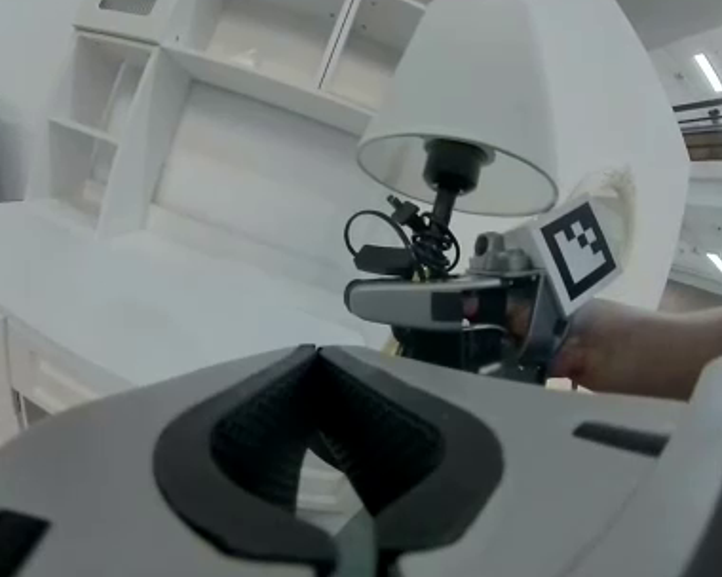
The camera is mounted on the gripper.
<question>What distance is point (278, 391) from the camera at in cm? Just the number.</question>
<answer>9.0</answer>
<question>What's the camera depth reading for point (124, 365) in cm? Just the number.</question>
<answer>34.8</answer>
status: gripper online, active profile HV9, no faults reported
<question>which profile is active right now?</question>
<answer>the active profile is HV9.</answer>
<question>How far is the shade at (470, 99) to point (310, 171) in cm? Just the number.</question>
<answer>73.5</answer>
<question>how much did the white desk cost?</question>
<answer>can't tell from the photo</answer>
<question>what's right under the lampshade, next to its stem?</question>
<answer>a bundled black cable</answer>
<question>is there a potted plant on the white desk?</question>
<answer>no, there isn't</answer>
